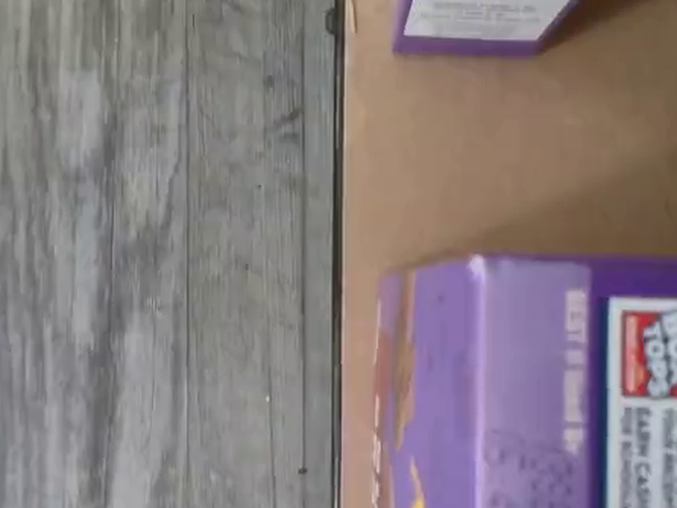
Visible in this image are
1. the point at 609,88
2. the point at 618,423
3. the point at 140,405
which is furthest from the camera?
the point at 140,405

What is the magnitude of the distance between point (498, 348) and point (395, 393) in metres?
0.10

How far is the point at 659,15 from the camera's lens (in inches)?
12.00

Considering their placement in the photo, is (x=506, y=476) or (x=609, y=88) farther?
(x=609, y=88)

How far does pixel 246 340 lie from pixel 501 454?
0.28 metres

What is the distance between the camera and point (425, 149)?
1.002ft

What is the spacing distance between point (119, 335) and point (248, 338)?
0.170 feet

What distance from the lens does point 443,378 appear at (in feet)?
0.42

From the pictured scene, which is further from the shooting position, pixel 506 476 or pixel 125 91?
pixel 125 91

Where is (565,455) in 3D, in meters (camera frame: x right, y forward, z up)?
(0.025, 0.101, -0.023)

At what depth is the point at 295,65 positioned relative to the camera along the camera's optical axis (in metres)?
0.38

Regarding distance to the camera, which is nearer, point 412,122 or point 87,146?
point 412,122

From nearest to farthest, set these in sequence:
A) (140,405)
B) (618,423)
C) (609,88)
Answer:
(618,423) → (609,88) → (140,405)

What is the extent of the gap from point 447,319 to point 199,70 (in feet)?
0.89

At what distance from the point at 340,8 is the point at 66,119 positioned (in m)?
0.13

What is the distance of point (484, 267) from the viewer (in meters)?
0.10

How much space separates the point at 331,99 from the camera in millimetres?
375

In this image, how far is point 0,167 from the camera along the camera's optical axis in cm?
37.1

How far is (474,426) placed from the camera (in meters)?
0.10

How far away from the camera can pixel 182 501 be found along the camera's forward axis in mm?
368

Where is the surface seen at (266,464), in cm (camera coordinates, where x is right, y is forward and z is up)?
(-2.9, 37.0, -8.6)

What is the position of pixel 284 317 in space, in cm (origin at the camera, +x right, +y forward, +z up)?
(-2.2, 37.2, -2.6)

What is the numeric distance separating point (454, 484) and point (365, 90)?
207mm
